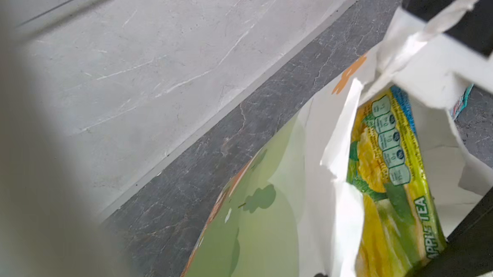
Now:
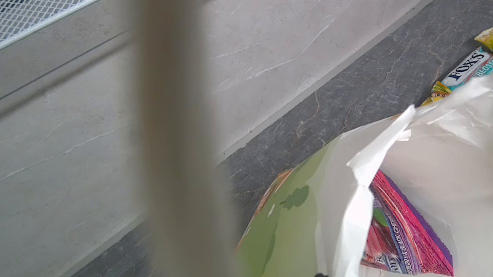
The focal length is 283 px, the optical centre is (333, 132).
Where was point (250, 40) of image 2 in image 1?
[154, 53]
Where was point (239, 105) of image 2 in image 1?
[150, 127]
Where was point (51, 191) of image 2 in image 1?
out of view
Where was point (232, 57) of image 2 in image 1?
[133, 74]
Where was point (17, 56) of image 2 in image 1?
out of view
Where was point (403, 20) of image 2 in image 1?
[327, 22]
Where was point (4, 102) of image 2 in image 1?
out of view
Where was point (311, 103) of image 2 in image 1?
[237, 117]
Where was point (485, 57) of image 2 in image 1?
hidden
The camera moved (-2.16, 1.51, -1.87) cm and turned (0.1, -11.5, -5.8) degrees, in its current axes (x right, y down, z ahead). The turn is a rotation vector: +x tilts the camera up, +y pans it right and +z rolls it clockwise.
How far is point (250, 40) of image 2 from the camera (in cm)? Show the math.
Same point in image 1: (154, 53)
Lens distortion: small, but non-square pixels can throw off triangulation
Estimated depth ≈ 45.9 cm
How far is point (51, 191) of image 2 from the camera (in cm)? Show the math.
Same point in image 1: out of view, so can't triangulate
Estimated depth ≈ 37.6 cm
